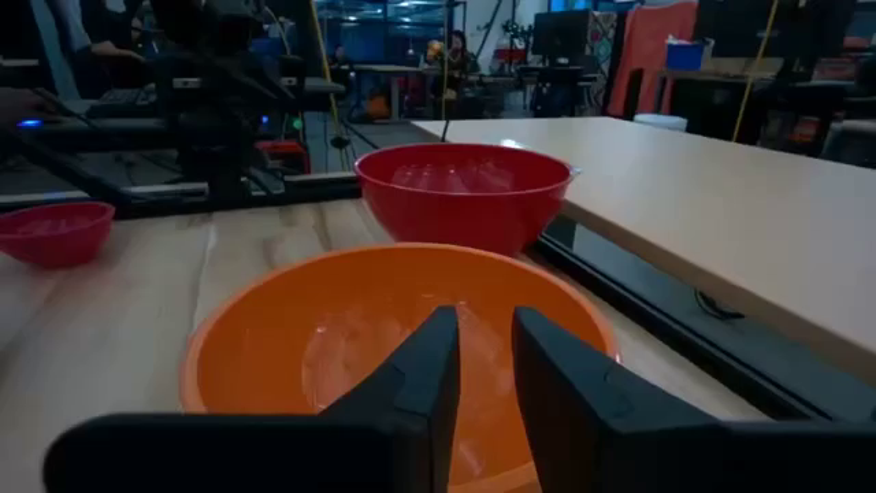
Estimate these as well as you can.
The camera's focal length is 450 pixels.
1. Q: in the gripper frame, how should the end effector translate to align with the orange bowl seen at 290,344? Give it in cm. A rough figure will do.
Left by 11 centimeters, down by 10 centimeters
